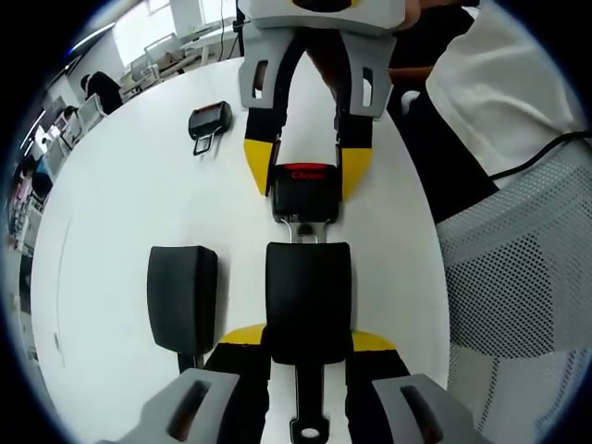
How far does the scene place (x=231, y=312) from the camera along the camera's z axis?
12.4 centimetres

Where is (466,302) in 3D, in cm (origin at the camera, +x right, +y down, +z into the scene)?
(13.9, 5.7, 11.7)

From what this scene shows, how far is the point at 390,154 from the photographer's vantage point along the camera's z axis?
0.181 meters

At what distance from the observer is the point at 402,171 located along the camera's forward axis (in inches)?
6.84

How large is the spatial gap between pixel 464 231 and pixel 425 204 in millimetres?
50

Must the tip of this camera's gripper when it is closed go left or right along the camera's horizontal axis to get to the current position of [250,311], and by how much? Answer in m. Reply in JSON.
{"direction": "left", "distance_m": 0.041}

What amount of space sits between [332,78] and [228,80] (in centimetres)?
25.8

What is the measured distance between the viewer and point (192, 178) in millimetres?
164

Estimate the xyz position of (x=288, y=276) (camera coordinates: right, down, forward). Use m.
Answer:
(-0.008, 0.022, 0.103)

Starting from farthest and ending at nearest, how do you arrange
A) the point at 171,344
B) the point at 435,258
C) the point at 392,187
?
the point at 392,187, the point at 435,258, the point at 171,344

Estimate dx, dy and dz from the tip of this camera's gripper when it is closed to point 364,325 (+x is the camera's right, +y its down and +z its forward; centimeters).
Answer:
(4.0, 0.5, 0.8)

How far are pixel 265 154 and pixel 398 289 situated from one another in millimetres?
138

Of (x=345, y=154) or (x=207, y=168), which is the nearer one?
(x=345, y=154)

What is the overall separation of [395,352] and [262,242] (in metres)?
0.114

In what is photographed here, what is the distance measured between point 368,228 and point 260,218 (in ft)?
0.282

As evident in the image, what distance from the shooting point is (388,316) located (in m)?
0.126

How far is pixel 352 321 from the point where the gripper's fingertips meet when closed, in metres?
0.032

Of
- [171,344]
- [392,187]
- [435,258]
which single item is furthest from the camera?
[392,187]

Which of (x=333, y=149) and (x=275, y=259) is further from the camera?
(x=333, y=149)

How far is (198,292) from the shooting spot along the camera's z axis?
0.352 feet

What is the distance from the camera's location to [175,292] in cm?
10.2

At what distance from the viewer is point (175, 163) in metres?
0.172

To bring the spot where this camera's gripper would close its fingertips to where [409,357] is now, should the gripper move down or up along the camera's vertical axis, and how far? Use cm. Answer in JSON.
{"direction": "down", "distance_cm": 3.5}

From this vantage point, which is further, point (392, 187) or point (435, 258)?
point (392, 187)

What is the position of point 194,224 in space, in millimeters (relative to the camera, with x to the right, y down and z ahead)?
(-92, -10, 147)

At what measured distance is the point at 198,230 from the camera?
145 mm

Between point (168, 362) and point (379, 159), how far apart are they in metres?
0.268
